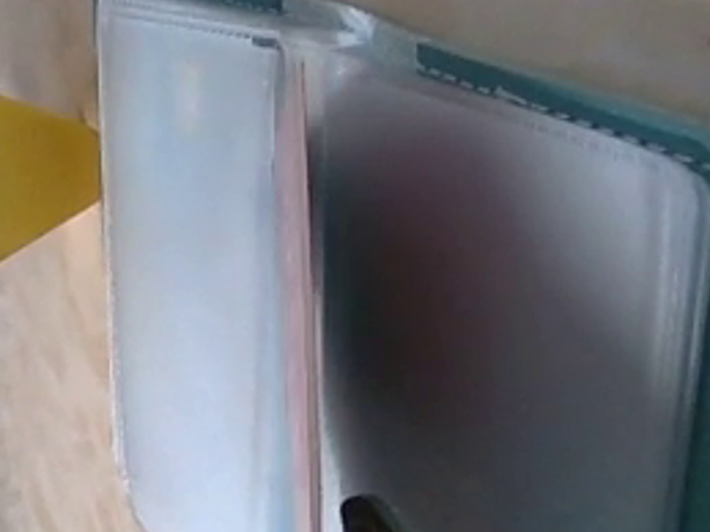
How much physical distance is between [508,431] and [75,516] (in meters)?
0.22

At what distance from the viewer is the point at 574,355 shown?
0.349 feet

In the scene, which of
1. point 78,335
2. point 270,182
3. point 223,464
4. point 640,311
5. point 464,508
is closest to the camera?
point 640,311

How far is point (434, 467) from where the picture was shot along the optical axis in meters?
0.13

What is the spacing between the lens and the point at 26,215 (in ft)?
0.68

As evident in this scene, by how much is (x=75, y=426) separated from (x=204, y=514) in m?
0.13

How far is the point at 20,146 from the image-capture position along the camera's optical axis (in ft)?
0.67

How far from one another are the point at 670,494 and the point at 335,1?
3.20 inches

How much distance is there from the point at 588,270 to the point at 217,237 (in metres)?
0.07

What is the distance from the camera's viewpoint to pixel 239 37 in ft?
0.48

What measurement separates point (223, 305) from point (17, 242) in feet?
0.21

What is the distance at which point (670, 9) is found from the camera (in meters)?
0.10

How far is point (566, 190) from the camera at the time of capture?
0.343 ft

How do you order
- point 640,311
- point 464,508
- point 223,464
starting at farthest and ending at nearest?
1. point 223,464
2. point 464,508
3. point 640,311

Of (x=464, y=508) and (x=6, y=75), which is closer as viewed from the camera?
(x=464, y=508)

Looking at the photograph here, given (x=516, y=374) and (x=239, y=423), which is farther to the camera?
(x=239, y=423)

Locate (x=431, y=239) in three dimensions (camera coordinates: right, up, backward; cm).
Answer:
(0.9, 0.3, -12.4)

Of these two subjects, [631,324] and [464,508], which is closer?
[631,324]

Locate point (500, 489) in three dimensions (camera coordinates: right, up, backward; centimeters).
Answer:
(1.6, -2.4, -11.8)

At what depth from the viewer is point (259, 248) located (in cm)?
15.0

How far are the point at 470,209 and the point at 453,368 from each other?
1.8cm

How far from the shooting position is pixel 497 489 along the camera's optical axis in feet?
0.39

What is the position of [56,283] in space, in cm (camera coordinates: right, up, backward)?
(-7.9, -0.5, -28.3)
